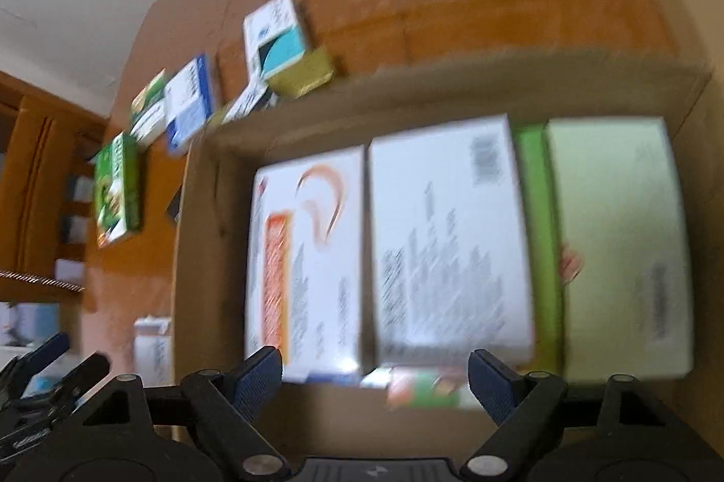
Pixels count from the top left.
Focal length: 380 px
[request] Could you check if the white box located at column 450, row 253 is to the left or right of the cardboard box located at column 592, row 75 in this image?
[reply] Left.
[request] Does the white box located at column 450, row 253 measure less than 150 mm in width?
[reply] Yes.
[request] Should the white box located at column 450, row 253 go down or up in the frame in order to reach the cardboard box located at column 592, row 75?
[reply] Up.
